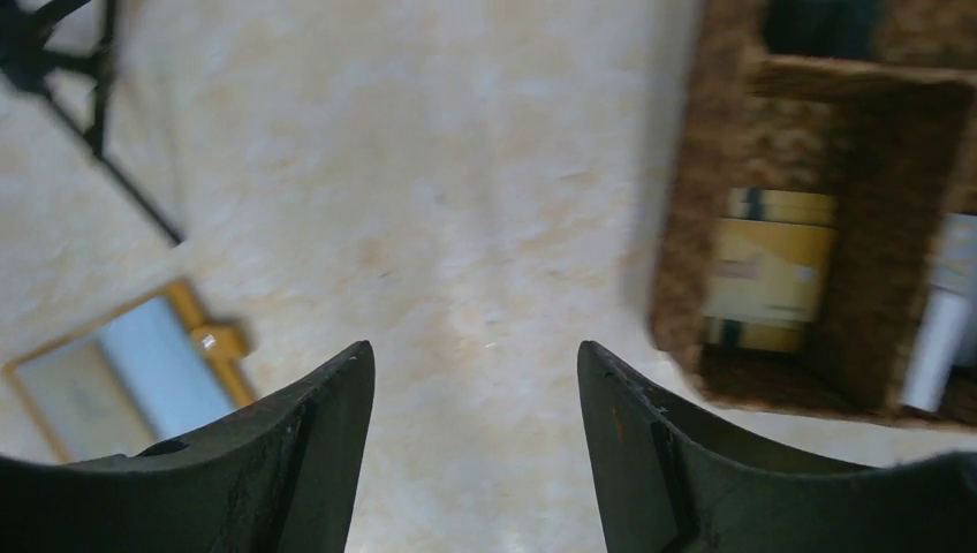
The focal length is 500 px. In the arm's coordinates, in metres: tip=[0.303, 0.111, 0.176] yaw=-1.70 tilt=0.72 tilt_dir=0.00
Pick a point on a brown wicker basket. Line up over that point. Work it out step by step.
Brown wicker basket: pixel (680, 230)
Spot straight below the gripper: (511, 271)
Error right in the picture ≈ 0.093 m
Error up in the picture ≈ 0.028 m
Picture right, in the arm's axes = (cos(yaw), sin(yaw)) = (cos(-1.70), sin(-1.70)) = (-0.129, -0.992)
Picture up, in the arm's axes = (-sin(yaw), cos(yaw)) = (0.992, -0.129)
Move = error right × picture right + error up × picture up = 0.093 × (-0.129, -0.992) + 0.028 × (0.992, -0.129) = (0.016, -0.096) m
New position = tip + move = (0.303, 0.111) + (0.016, -0.096) = (0.319, 0.015) m
Length of the move = √(0.016² + (-0.096)²) = 0.097 m
Lined up before the move (within 0.02 m)? 0.097 ≥ 0.02, so no
